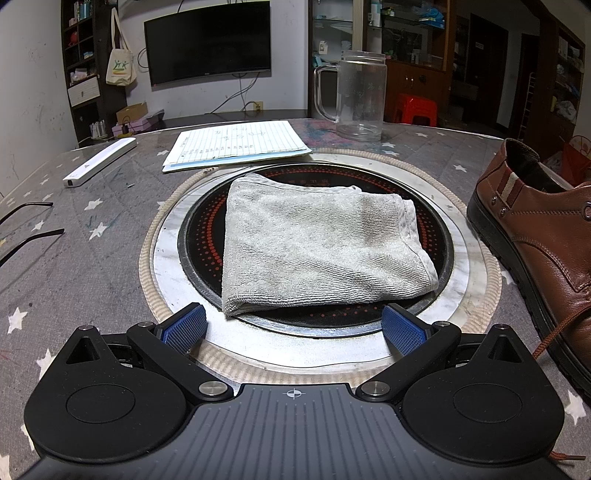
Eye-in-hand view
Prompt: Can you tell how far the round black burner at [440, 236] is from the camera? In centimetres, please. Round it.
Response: 21 cm

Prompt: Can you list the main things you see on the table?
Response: I see a folded cloth on a round black plate, a white keyboard, a clear jug, a brown shoe, a long white object and part of a pair of glasses.

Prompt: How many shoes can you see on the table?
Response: Just one

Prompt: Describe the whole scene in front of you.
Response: My gripper is open over a table with a grey, star-patterned cover, facing a light folded cloth on a round black surface. Around it are a brown lace-up shoe, a white keyboard, a clear jug and a few other items. Behind the table is a room with a wall-mounted TV, dark shelves and glass-fronted cabinets.

